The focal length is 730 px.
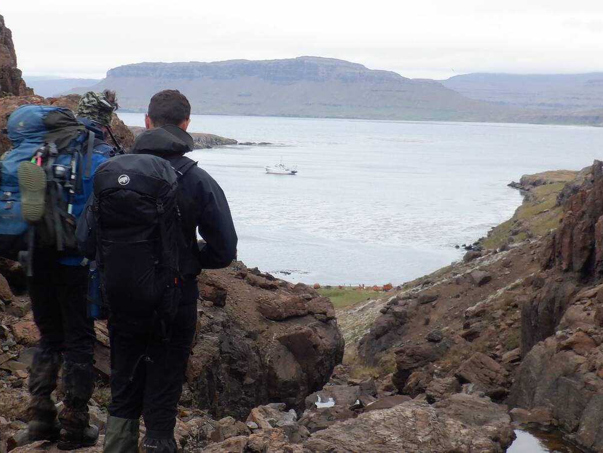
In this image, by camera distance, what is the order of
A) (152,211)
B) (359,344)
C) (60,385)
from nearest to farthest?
(152,211), (60,385), (359,344)

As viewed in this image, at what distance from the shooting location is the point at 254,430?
933cm

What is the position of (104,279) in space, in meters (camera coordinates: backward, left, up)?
(-5.13, 1.39, -0.37)

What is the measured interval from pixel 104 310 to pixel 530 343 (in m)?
13.9

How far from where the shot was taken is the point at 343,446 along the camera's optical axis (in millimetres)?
7965

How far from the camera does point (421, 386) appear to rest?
17650mm

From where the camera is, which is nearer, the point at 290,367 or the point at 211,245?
the point at 211,245

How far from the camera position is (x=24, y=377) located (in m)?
8.66

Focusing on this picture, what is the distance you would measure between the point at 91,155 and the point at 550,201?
53.0 m

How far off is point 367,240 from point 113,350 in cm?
5484

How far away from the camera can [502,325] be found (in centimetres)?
2008

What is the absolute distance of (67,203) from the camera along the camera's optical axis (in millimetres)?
5783

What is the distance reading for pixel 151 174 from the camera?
5048 millimetres

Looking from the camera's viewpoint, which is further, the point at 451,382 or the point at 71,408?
the point at 451,382

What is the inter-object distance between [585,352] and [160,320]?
9.84m

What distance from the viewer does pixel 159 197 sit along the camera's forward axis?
16.6 feet

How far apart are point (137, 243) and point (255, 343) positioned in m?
9.40

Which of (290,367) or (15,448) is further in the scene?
(290,367)

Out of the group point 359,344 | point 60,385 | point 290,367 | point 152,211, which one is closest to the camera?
point 152,211

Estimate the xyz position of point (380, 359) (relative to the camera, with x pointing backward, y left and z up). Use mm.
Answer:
(-23782, -2609, -4353)

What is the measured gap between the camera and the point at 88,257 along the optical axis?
5411 millimetres

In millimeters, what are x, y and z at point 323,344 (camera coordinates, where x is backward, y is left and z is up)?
(-15595, -476, -2529)

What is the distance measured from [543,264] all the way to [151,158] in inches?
653
